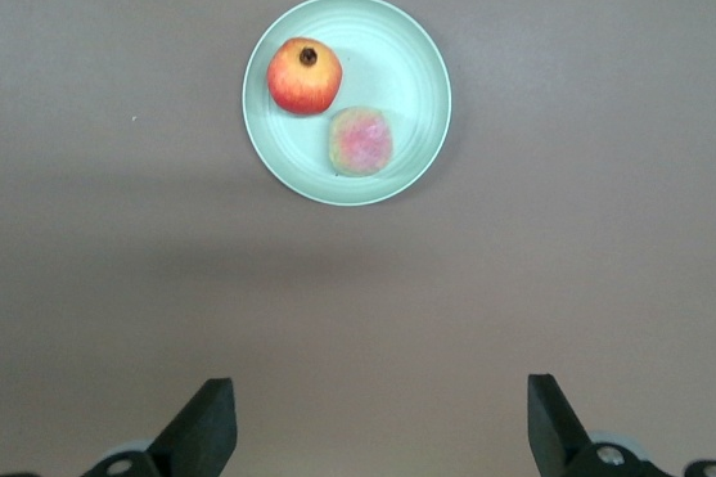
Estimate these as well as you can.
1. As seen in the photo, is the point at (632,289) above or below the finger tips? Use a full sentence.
In the photo, the point at (632,289) is above the finger tips.
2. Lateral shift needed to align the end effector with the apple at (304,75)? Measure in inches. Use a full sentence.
The lateral move that lines the hand up with the apple at (304,75) is 3.6 in left.
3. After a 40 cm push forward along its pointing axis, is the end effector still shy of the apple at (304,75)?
no
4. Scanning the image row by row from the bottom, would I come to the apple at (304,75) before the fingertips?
No.
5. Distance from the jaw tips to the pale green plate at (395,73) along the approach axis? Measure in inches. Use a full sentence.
Depth-wise, along the approach, the pale green plate at (395,73) lies in front of the fingers by 16.0 in.
